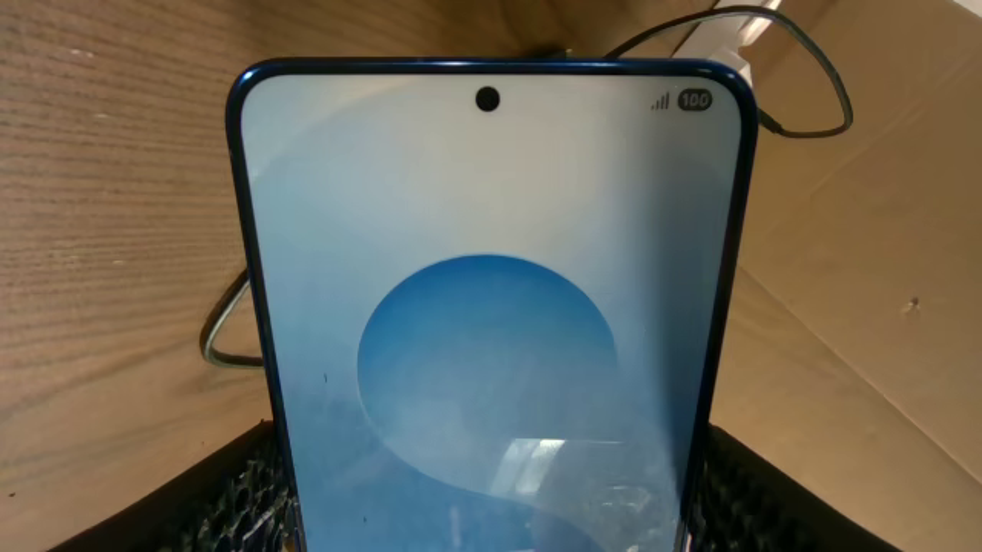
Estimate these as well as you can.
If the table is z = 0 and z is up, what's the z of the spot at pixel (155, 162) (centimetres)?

The spot at pixel (155, 162) is 0.0 cm above the table.

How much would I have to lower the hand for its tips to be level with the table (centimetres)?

To bring its tips level with the table, the hand must descend 12.5 cm.

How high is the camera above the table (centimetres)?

The lens's height over the table is 12.4 cm.

